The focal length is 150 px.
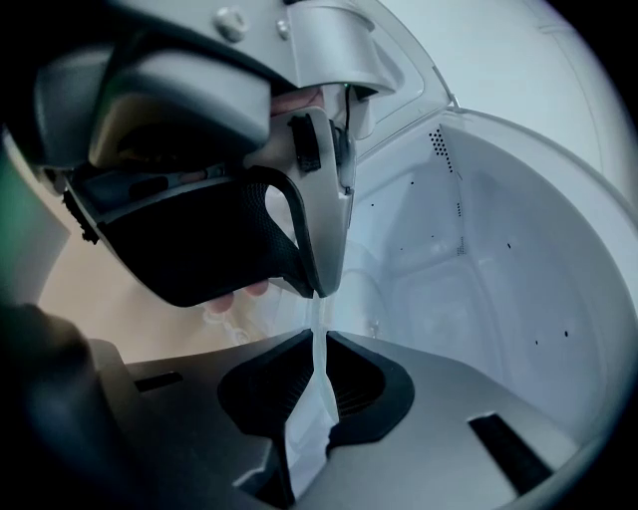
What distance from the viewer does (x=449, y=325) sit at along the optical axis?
0.209m

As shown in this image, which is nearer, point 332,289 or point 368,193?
point 332,289

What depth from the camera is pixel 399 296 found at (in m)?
0.310

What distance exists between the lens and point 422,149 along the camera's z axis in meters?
0.123

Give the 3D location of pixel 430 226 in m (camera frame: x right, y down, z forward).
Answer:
(0.190, -0.051, 0.224)

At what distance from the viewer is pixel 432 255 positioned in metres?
0.263

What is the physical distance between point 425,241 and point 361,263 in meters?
0.138

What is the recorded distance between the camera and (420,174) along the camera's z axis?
154mm

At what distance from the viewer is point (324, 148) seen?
0.060 m

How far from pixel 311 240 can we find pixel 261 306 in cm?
9.3

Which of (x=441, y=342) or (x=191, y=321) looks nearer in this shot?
(x=191, y=321)

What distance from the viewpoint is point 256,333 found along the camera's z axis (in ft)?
0.411

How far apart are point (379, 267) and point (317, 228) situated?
246mm

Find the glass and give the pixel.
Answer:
(308, 438)

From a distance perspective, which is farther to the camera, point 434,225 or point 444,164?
point 434,225

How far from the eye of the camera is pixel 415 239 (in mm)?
255

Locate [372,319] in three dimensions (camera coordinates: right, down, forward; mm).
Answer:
(80, 96, 212)

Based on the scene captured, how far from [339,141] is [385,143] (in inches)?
3.91
